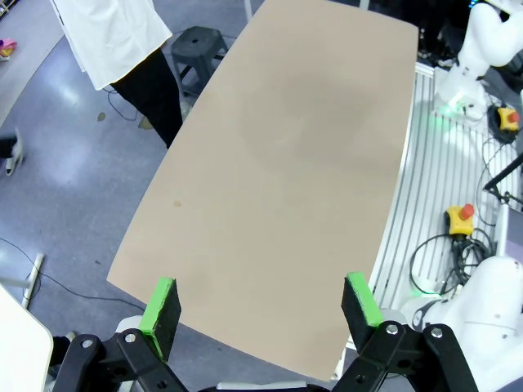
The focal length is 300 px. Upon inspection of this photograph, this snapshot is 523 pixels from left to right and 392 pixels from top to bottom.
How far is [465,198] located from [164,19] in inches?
108.88

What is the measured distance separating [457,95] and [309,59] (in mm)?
542

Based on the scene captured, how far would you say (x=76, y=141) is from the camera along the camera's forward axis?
197.2 centimetres

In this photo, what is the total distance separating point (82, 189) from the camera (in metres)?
1.821

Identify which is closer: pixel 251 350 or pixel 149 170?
pixel 251 350

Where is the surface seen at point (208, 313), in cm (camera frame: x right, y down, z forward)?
(-11.8, 25.5, 63.7)

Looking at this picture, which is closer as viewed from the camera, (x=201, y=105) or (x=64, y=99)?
(x=201, y=105)

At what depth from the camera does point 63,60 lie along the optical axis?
2370mm

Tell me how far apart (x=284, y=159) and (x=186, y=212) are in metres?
0.278

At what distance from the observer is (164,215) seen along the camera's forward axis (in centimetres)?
72.3

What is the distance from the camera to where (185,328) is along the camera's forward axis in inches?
58.13

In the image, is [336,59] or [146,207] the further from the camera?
[336,59]

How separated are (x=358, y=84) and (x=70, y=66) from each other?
111.51 inches

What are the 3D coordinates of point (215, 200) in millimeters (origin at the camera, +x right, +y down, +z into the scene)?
(-110, -2, 723)

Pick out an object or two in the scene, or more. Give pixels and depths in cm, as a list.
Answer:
- beige table (286, 164): 73.7 cm

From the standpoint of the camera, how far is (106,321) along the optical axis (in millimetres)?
1509

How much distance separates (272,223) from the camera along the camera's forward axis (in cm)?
69.1

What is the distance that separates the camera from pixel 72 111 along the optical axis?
2.087 m
